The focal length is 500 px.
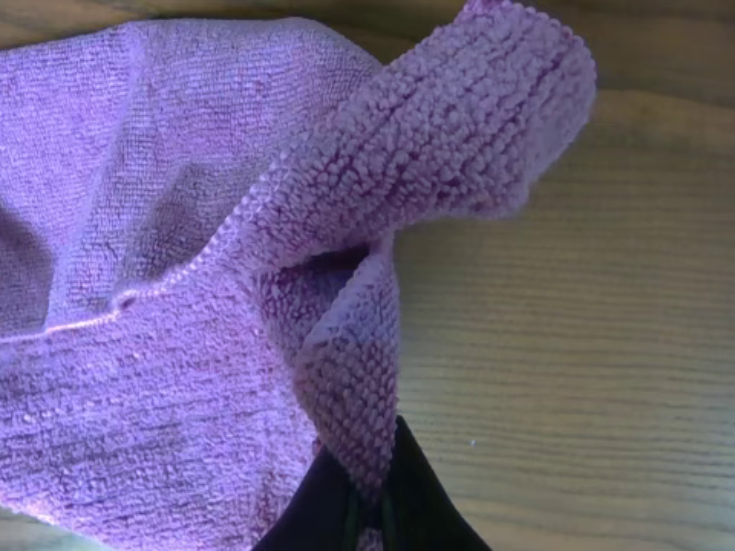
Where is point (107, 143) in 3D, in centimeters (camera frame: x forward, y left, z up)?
(17.1, 9.1, 4.6)

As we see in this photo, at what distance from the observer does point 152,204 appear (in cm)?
16.9

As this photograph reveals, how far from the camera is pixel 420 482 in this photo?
6.9 cm

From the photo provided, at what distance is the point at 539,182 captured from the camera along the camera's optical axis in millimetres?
187

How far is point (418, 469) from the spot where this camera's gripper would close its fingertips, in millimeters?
25

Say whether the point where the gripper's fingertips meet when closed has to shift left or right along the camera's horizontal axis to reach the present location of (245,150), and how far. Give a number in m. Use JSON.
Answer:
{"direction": "left", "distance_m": 0.039}

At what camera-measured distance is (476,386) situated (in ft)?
0.660

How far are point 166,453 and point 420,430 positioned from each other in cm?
9.9

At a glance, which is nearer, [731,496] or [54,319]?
[54,319]

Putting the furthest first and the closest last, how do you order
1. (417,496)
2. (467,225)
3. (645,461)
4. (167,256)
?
(645,461) → (467,225) → (167,256) → (417,496)

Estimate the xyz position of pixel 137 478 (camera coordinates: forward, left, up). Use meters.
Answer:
(0.184, 0.086, -0.076)

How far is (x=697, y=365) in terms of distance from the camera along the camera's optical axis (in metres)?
0.202

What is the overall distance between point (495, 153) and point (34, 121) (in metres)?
0.166

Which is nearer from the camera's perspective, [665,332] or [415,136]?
[415,136]

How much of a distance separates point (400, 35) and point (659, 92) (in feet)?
0.319

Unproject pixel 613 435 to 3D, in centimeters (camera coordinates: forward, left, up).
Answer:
(20.7, -10.2, -6.7)

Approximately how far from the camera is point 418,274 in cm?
19.2

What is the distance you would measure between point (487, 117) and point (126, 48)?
0.141 meters

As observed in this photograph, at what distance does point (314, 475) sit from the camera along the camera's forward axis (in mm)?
73

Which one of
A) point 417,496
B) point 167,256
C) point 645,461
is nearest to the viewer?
point 417,496

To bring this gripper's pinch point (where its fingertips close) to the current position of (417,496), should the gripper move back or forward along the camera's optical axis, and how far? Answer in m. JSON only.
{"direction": "back", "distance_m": 0.029}

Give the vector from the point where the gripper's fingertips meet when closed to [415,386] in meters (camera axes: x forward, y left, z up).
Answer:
(0.105, -0.021, -0.010)

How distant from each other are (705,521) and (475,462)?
10.6 cm

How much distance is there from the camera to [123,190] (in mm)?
170

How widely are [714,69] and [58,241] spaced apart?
24.7 centimetres

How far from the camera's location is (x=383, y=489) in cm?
6.9

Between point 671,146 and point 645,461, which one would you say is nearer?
point 671,146
